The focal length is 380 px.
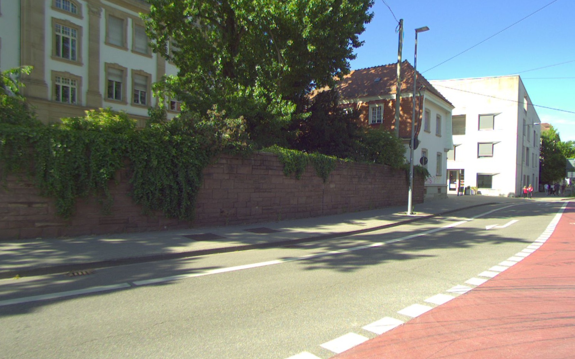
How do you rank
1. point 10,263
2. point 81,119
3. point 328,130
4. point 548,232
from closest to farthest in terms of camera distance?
point 10,263
point 81,119
point 548,232
point 328,130

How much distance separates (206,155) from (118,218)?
117 inches

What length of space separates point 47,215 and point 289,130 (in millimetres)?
9856

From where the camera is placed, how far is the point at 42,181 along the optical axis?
888 centimetres

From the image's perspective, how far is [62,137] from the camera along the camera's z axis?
9.22 metres

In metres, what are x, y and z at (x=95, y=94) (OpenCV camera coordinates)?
(-14.80, -6.30, 29.80)

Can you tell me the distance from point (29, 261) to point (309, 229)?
289 inches

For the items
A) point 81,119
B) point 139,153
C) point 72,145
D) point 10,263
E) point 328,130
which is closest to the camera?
point 10,263

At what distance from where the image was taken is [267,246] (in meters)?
9.72

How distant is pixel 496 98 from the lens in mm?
44259

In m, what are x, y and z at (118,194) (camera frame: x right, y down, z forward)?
(-4.41, 0.39, 10.08)

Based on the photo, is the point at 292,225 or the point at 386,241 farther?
the point at 292,225

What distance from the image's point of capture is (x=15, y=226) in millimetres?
8878

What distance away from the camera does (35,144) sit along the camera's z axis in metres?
8.97

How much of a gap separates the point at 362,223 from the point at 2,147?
1070cm

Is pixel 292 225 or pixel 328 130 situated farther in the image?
pixel 328 130

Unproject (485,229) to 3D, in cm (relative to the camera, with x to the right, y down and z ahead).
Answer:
(684, 167, 1287)

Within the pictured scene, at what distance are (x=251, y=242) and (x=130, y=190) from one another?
355 centimetres

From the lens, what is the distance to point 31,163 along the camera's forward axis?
8.97m

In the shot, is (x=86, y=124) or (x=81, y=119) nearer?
(x=86, y=124)

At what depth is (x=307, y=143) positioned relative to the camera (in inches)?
792

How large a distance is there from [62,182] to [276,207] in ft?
22.4

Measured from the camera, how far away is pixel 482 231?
40.6 feet
